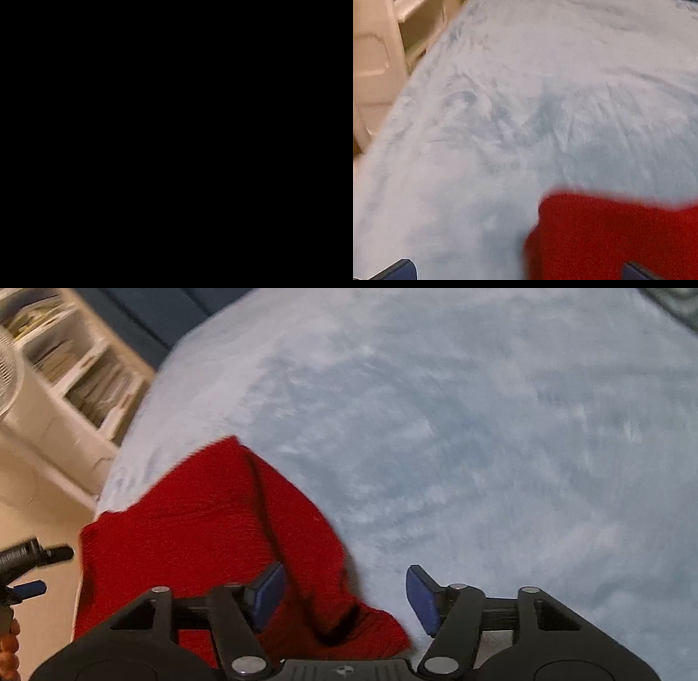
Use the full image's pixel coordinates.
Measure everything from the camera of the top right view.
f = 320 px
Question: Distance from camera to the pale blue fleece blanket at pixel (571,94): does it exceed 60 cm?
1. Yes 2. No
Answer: 2

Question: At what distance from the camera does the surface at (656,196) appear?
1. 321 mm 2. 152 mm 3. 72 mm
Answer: 1

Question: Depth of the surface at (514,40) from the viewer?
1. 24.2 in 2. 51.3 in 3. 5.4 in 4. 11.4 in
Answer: 1

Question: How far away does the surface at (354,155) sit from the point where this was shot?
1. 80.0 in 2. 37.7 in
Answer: 2

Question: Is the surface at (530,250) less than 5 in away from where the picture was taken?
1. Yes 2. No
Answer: 2

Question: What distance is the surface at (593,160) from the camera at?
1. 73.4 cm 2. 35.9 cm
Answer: 2

